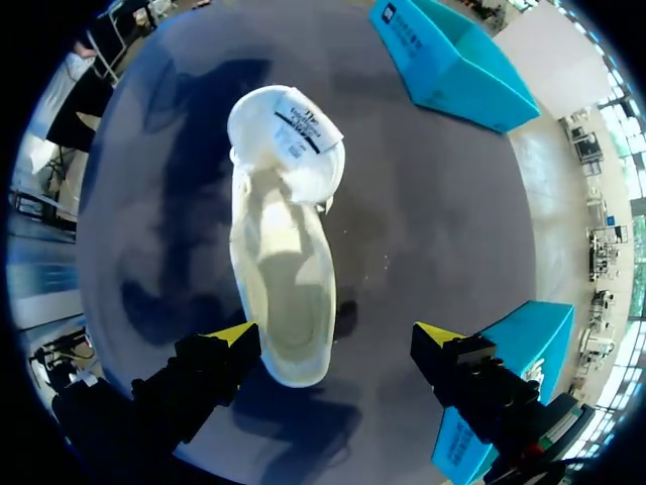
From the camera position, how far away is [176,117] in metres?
0.206

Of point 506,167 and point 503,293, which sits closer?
point 503,293

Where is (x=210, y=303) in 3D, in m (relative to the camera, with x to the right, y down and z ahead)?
(-0.151, 0.066, 0.214)

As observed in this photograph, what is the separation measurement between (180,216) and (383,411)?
0.400 meters

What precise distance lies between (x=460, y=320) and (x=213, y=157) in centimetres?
43.6

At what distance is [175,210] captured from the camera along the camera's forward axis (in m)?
0.208

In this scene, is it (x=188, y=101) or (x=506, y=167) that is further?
(x=506, y=167)

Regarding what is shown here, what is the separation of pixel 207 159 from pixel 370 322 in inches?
11.79

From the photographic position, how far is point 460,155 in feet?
1.016

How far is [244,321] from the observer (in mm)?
222

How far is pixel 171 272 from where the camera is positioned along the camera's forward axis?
0.669 feet

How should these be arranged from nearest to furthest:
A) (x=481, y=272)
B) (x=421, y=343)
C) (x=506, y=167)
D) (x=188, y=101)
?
1. (x=421, y=343)
2. (x=188, y=101)
3. (x=481, y=272)
4. (x=506, y=167)

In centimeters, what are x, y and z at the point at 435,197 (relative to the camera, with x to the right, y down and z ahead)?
(14.7, -7.6, 28.8)

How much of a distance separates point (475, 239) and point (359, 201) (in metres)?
0.215

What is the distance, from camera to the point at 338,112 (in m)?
0.262

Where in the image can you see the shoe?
[286,264]

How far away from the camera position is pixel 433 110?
30.3 centimetres

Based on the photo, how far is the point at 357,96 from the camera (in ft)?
0.887
